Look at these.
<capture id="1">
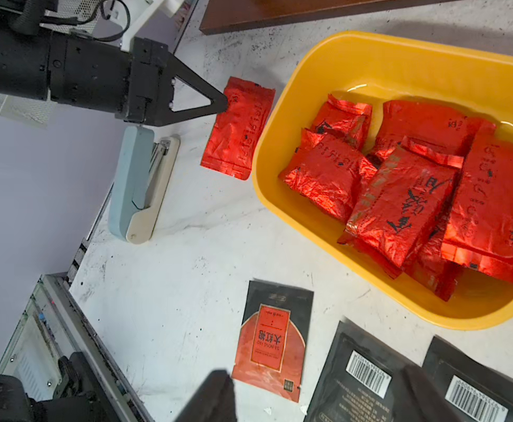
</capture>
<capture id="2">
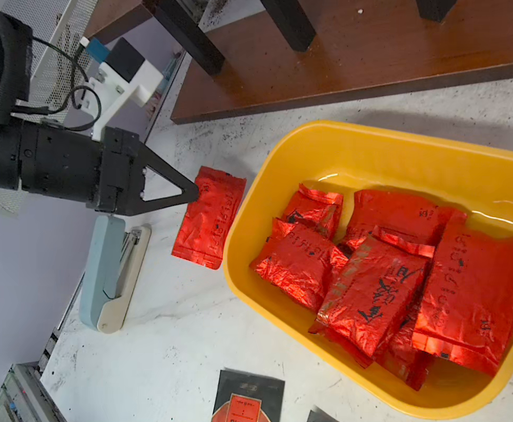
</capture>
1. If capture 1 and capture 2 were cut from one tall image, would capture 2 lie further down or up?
up
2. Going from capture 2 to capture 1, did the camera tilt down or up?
down
